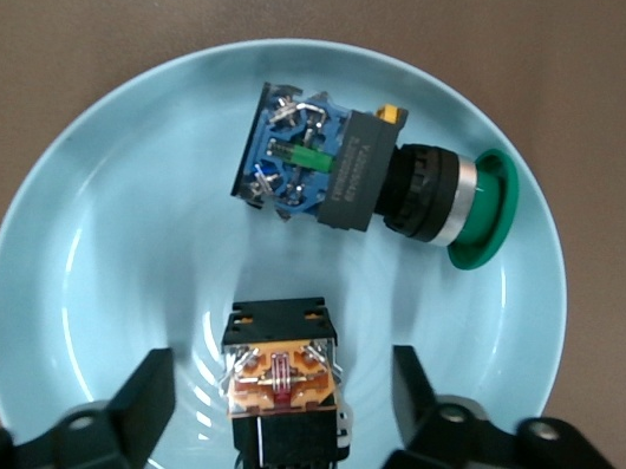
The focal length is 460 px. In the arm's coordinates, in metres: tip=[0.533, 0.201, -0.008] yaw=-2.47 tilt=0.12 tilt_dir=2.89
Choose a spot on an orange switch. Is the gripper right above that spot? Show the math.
Orange switch: at (282, 380)
Spot straight below the gripper: (284, 363)
Error right in the picture ≈ -0.001 m
Error up in the picture ≈ 0.011 m (measured in the arm's xy plane; from this camera angle, the point appears below the landing spot)
Picture right, in the arm's axes = (cos(yaw), sin(yaw)) = (cos(-2.47), sin(-2.47)) = (-0.783, -0.622)
Picture up, in the arm's axes = (-sin(yaw), cos(yaw)) = (0.622, -0.783)
Move = error right × picture right + error up × picture up = -0.001 × (-0.783, -0.622) + 0.011 × (0.622, -0.783) = (0.008, -0.008) m
Target = tip + move = (0.533, 0.201) + (0.008, -0.008) = (0.541, 0.193) m
Length of the move = √(0.008² + (-0.008)²) = 0.011 m
Lined up (within 0.02 m)? 0.011 < 0.02, so yes
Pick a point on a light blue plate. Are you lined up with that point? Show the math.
Light blue plate: at (73, 256)
Spot straight below the gripper: (284, 363)
Error right in the picture ≈ -0.069 m
Error up in the picture ≈ 0.043 m
Picture right, in the arm's axes = (cos(yaw), sin(yaw)) = (cos(-2.47), sin(-2.47)) = (-0.783, -0.622)
Picture up, in the arm's axes = (-sin(yaw), cos(yaw)) = (0.622, -0.783)
Move = error right × picture right + error up × picture up = -0.069 × (-0.783, -0.622) + 0.043 × (0.622, -0.783) = (0.081, 0.009) m
Target = tip + move = (0.533, 0.201) + (0.081, 0.009) = (0.614, 0.210) m
Length of the move = √(0.081² + 0.009²) = 0.081 m
Lined up (within 0.02 m)? 0.081 ≥ 0.02, so no
